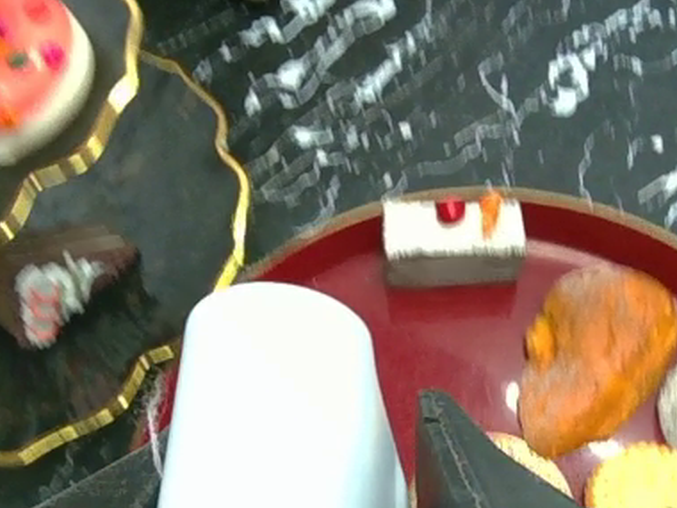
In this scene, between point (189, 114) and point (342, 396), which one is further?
point (189, 114)

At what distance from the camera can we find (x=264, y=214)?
412 mm

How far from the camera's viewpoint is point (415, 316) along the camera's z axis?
0.369 m

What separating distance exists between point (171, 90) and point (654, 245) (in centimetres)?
25.6

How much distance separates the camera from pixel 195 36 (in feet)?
1.609

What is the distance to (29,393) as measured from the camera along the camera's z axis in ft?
1.175

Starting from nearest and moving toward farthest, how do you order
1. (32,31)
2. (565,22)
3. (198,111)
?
1. (32,31)
2. (198,111)
3. (565,22)

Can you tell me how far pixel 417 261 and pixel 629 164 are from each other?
0.141m

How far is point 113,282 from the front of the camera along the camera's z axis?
0.389 m

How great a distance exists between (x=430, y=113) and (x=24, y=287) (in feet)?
0.763

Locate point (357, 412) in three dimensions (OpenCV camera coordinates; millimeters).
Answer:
(3, 22, 108)

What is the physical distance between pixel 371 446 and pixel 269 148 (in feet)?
1.123

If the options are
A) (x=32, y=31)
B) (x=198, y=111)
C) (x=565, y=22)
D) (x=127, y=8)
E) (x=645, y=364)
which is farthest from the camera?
(x=565, y=22)

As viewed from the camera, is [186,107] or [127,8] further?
[186,107]

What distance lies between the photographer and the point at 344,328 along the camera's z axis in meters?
0.115

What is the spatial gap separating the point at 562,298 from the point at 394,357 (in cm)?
8.2

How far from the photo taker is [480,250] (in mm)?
346

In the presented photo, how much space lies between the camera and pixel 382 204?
41.0cm

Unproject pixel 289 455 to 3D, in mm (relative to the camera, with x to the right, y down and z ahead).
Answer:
(-6, 26, 97)

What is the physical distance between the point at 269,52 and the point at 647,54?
0.729 ft

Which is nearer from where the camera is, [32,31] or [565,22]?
[32,31]

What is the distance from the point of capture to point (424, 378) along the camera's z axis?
0.352 metres

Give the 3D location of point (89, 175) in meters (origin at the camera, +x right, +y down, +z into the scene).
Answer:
(-0.135, -0.042, 0.430)
